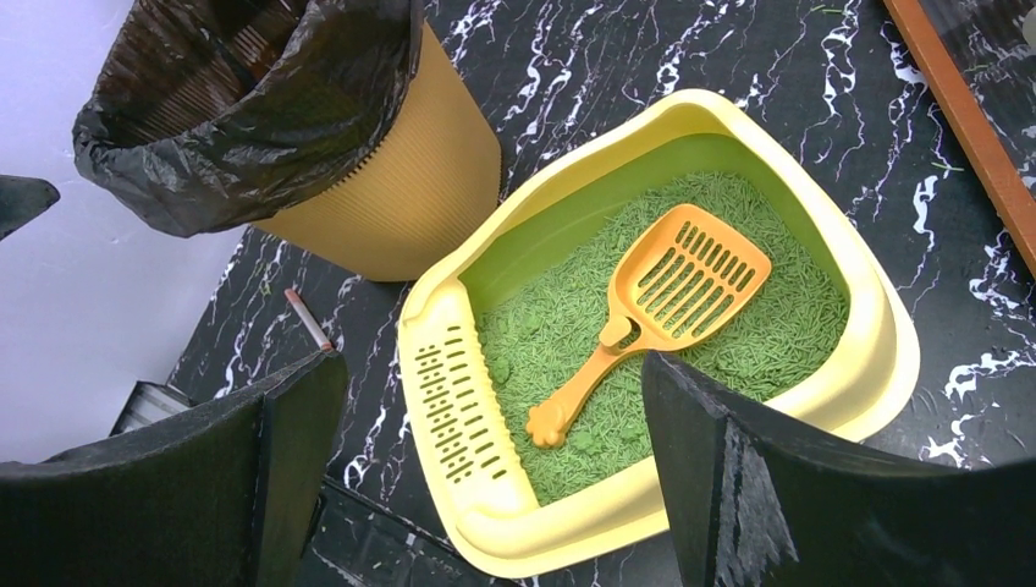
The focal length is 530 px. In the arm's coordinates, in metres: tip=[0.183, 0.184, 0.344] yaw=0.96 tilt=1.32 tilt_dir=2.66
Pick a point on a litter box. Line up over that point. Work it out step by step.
Litter box: pixel (519, 538)
Where the gripper would land: (685, 471)
Offset right in the picture ~ -0.100 m
Offset up in the picture ~ -0.048 m
Picture right, in the arm's axes = (cos(yaw), sin(yaw)) = (cos(0.96), sin(0.96)) = (0.574, 0.819)
Picture up, in the arm's axes = (-sin(yaw), cos(yaw)) = (-0.819, 0.574)
Move = offset right * picture right + offset up * picture up = -0.100 * (0.574, 0.819) + (-0.048) * (-0.819, 0.574) = (-0.018, -0.109) m
New position = tip + move = (0.183, 0.184) + (-0.018, -0.109) = (0.165, 0.075) m
Distance to move = sqrt((-0.018)**2 + (-0.109)**2) = 0.110 m
Lined up to begin with (within 0.02 m)? 0.110 >= 0.02, so no
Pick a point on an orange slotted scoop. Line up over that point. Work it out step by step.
Orange slotted scoop: pixel (692, 272)
Where the gripper would land: (685, 471)
Offset right in the picture ~ 0.032 m
Offset up in the picture ~ 0.159 m
Picture right, in the arm's axes = (cos(yaw), sin(yaw)) = (cos(0.96), sin(0.96)) = (0.574, 0.819)
Picture up, in the arm's axes = (-sin(yaw), cos(yaw)) = (-0.819, 0.574)
Move = offset right * picture right + offset up * picture up = 0.032 * (0.574, 0.819) + 0.159 * (-0.819, 0.574) = (-0.112, 0.117) m
New position = tip + move = (0.183, 0.184) + (-0.112, 0.117) = (0.071, 0.301) m
Distance to move = sqrt((-0.112)**2 + 0.117**2) = 0.162 m
Lined up to begin with (within 0.02 m)? 0.162 >= 0.02, so no
